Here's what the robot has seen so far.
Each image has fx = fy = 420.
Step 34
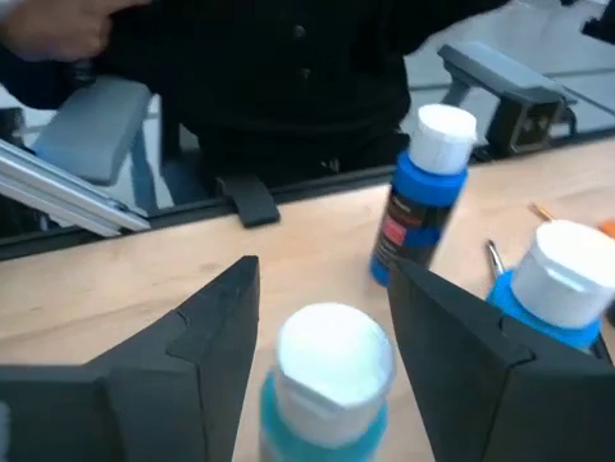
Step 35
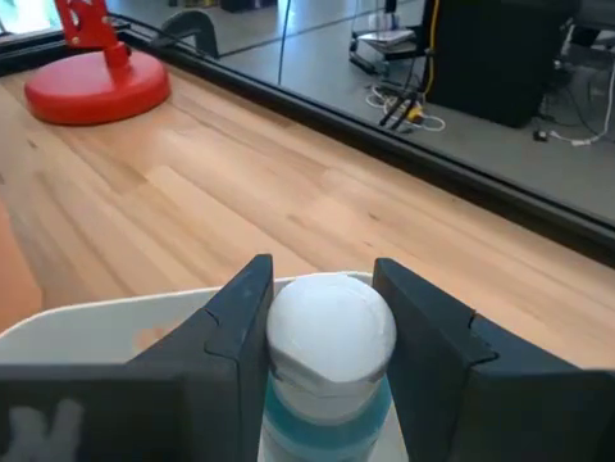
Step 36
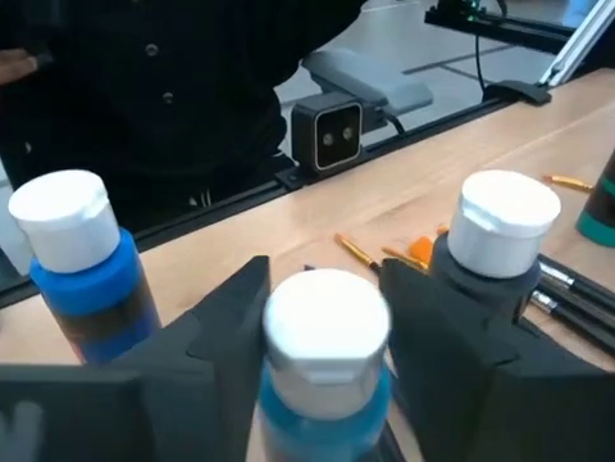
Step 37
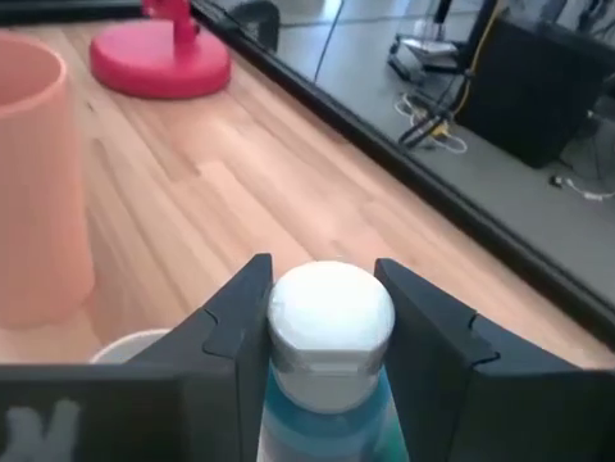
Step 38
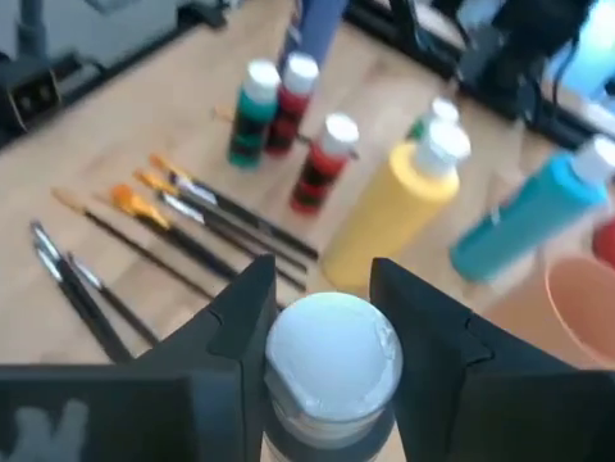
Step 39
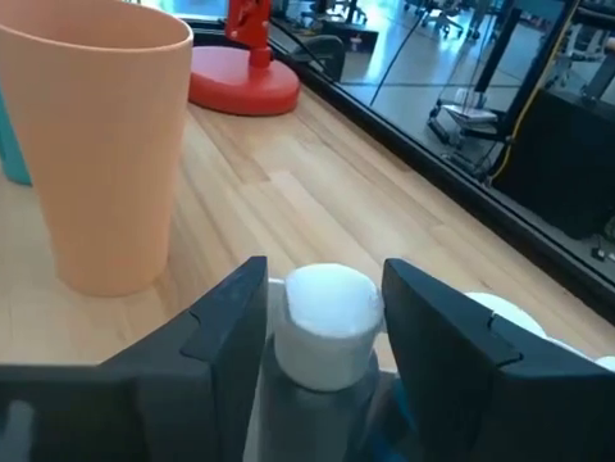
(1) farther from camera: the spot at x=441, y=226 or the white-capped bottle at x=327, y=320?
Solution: spot at x=441, y=226
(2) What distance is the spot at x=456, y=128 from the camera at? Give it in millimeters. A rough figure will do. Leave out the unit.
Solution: 2765
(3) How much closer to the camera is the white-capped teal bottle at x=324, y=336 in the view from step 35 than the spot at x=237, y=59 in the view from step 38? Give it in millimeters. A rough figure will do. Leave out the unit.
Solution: 409
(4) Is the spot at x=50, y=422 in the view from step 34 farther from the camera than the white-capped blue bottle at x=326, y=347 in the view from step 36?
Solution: No
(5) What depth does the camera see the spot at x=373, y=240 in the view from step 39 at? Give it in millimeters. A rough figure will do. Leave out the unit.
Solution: 309
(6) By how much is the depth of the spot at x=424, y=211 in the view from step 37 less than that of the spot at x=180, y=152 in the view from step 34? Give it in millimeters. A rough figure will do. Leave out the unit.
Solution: 482
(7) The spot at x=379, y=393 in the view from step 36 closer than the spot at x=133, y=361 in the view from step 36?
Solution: No
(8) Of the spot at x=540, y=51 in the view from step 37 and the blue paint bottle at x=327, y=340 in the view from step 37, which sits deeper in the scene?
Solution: spot at x=540, y=51 in the view from step 37
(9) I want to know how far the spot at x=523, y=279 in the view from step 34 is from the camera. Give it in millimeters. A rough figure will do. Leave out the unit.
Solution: 165
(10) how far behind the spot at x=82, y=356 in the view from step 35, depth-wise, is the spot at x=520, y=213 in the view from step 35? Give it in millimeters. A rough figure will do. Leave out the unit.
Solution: 156
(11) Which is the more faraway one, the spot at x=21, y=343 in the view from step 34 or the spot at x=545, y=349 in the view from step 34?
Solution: spot at x=21, y=343 in the view from step 34
